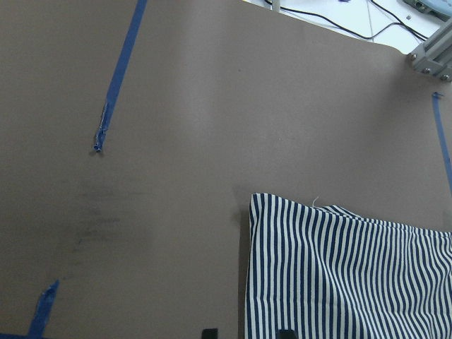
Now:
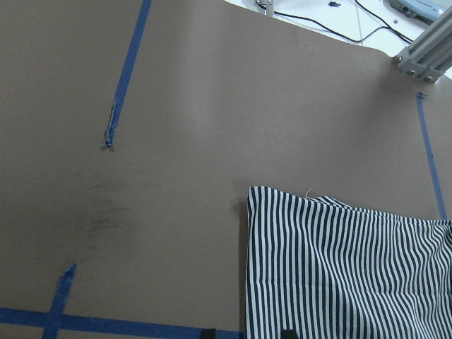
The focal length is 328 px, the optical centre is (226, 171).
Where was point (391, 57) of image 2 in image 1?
[405, 54]
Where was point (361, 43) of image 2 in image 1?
[373, 40]
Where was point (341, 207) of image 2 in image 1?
[351, 218]
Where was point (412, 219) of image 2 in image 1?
[429, 231]
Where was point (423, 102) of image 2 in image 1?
[439, 102]
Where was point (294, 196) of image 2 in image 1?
[300, 205]
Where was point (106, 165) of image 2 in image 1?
[95, 172]
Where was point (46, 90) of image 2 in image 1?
[32, 90]
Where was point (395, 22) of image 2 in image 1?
[408, 18]
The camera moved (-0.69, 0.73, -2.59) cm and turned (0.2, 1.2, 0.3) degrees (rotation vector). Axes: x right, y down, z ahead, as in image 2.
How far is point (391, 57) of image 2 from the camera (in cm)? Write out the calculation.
Same point in image 1: (405, 54)
Lens distortion: small
With the camera's turn undone = (405, 54) rotated by (-0.2, -1.2, -0.3) degrees = (395, 56)
Parallax in x = 395 - 391 = 4 px, too small to triangulate
Estimated depth ≈ 49.8 cm
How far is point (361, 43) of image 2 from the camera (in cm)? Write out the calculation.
Same point in image 1: (373, 40)
Lens distortion: small
With the camera's turn undone = (373, 40) rotated by (-0.2, -1.2, -0.3) degrees = (364, 42)
Parallax in x = 364 - 361 = 3 px, too small to triangulate
Estimated depth ≈ 67.2 cm
